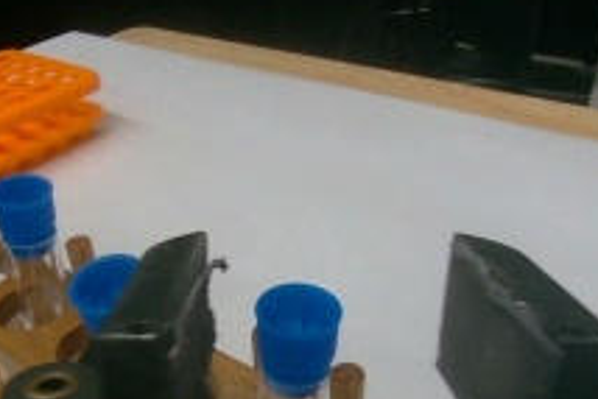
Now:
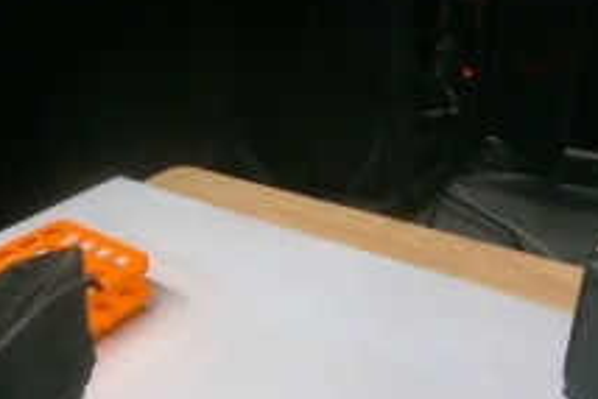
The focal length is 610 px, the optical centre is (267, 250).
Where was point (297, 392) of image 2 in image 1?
[251, 191]
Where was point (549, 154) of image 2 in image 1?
[516, 54]
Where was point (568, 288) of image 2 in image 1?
[524, 113]
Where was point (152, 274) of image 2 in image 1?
[106, 104]
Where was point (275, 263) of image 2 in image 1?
[232, 95]
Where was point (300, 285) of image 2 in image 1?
[257, 111]
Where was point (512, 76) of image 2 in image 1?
out of view
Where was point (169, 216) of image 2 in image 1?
[124, 61]
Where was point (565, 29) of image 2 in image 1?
out of view
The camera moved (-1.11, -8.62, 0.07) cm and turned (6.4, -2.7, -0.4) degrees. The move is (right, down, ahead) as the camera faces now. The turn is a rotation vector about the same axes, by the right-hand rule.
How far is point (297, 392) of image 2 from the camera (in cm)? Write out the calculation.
In image 1: (251, 191)
Lens distortion: small
Without the rotation = (251, 191) rotated by (-6.4, 2.7, 0.4) degrees = (280, 259)
Shift in y = 259 - 392 = -133 px
Pixels from centre = 259 - 250 = 9 px
Depth = (focal length * move down - pixels from centre * move ahead) / shift = (610 * (-8.62) - 9 * 0.07) / (-133) = (-5258.2 - 0.63) / (-133) = -5258.83 / (-133) = 39.5 cm
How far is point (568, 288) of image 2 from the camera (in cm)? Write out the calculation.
In image 1: (524, 113)
Lens distortion: small
Without the rotation = (524, 113) rotated by (-6.4, 2.7, 0.4) degrees = (554, 183)
Shift in y = 183 - 288 = -105 px
Pixels from centre = 183 - 250 = -67 px
Depth = (focal length * move down - pixels from centre * move ahead) / shift = (610 * (-8.62) - (-67) * 0.07) / (-105) = (-5258.2 - (-4.69)) / (-105) = -5253.51 / (-105) = 50.0 cm
